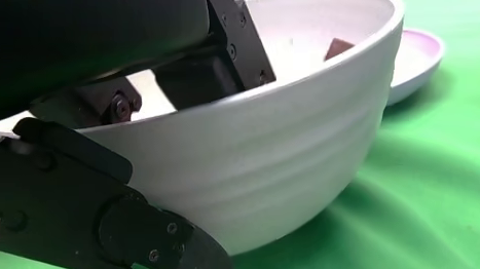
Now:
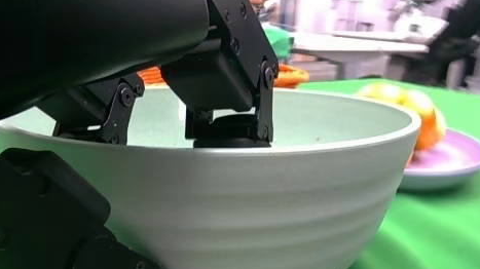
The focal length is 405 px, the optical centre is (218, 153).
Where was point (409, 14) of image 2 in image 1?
out of view
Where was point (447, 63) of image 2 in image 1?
out of view
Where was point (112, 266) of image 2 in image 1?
on the gripper
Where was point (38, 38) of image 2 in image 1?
on the gripper
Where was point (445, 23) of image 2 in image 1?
out of view
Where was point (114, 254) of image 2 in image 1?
on the gripper
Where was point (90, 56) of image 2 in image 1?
on the gripper
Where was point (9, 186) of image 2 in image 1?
on the gripper
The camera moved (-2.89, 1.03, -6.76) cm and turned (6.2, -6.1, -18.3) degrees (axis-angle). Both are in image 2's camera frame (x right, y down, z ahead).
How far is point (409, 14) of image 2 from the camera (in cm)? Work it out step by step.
Match in image 1: out of view, so can't triangulate
Estimated depth ≈ 258.8 cm
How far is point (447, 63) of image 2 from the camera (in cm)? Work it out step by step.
Match in image 1: out of view, so can't triangulate
Estimated depth ≈ 193.7 cm
